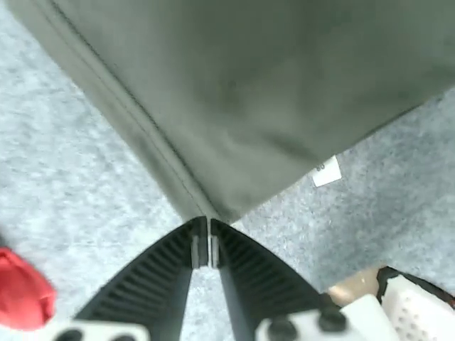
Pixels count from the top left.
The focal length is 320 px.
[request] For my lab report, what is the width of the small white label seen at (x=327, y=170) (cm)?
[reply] Around 1.7 centimetres across.
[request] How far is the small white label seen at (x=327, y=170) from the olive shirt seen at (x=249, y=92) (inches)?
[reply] They're about 2.7 inches apart.
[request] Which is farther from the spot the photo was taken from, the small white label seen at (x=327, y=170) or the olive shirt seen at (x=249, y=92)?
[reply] Looks like the small white label.
